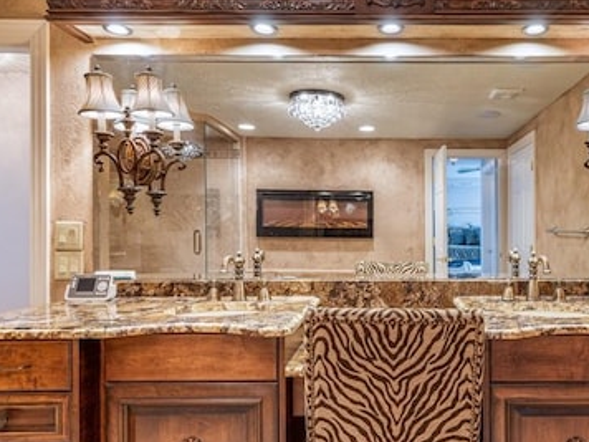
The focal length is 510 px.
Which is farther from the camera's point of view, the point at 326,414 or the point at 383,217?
the point at 383,217

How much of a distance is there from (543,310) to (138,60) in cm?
200

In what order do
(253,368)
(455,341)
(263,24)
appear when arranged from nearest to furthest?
(455,341), (253,368), (263,24)

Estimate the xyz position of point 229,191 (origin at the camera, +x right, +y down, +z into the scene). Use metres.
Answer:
(-0.28, -0.13, 2.38)

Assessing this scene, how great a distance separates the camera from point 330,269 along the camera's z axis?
2299mm

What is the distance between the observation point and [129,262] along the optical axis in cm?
240

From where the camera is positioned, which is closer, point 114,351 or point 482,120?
point 114,351

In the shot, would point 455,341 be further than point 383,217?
No

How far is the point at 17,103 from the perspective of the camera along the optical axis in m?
4.13

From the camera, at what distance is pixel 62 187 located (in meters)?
2.37

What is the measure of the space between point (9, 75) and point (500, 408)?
4.09 metres

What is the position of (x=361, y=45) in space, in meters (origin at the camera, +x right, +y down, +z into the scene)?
(0.30, -0.74, 2.18)

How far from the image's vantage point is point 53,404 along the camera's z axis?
5.26ft

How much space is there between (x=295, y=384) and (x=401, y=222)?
0.99 meters

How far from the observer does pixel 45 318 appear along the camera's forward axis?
183cm

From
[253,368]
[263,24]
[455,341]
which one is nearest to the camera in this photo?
[455,341]

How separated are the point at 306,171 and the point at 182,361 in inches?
42.1

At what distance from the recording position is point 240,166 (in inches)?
94.0

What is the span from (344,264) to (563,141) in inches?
44.9

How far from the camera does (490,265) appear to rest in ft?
7.17

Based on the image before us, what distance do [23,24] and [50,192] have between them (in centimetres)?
72

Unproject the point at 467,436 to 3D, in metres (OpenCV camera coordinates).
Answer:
(0.47, 0.58, 1.29)

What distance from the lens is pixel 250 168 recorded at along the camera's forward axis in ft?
7.81
